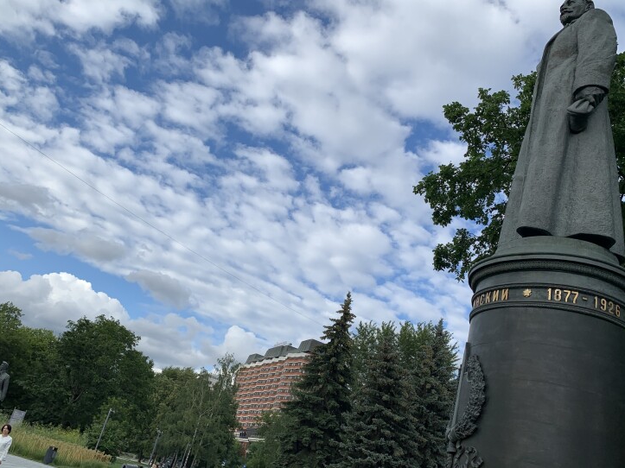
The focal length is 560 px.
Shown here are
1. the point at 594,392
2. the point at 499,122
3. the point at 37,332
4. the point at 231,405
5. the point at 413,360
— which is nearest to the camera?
the point at 594,392

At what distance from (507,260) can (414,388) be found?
26.7m

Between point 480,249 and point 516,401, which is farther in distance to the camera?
point 480,249

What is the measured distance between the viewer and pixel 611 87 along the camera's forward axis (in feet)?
42.7

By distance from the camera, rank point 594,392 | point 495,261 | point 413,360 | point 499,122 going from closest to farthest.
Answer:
point 594,392 < point 495,261 < point 499,122 < point 413,360

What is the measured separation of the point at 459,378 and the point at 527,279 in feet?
4.58

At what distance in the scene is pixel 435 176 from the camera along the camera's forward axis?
16.7m

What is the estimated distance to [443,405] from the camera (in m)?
31.2

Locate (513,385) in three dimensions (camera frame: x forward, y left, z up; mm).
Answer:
(5114, -1821, -1378)

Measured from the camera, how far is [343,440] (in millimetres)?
28902

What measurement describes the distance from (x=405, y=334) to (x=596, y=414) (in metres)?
37.5

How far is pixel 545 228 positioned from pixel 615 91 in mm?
8533

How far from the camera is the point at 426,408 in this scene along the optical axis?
31185mm

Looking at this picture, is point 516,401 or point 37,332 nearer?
point 516,401

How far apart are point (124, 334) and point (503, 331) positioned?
2229 inches

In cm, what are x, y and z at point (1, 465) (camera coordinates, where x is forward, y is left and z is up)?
(1569, 873, -651)

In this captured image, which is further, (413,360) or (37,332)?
(37,332)

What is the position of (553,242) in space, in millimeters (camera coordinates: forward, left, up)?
(5744, -2459, -84)

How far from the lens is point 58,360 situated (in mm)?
50714

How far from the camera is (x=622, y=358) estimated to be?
5.19m

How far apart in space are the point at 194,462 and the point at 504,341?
46.8 m

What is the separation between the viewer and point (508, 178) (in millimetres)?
15209

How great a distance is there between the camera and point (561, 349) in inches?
199
